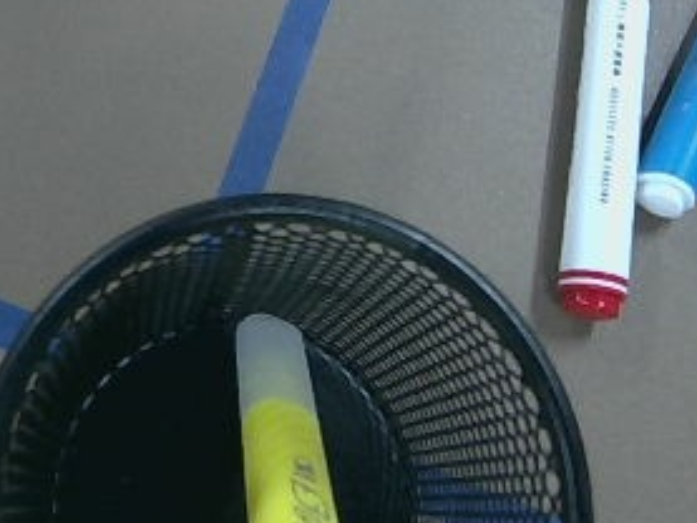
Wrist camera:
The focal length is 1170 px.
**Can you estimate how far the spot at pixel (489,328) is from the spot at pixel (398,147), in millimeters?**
Around 99 mm.

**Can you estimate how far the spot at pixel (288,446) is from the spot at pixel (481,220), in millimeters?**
Around 96 mm.

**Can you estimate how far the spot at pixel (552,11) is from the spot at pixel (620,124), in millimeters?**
Around 37 mm.

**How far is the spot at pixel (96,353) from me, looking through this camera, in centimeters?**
Around 24.2 cm.

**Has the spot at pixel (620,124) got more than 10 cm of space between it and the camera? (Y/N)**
Y.

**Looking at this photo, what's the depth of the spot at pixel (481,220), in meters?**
Around 0.286 m.

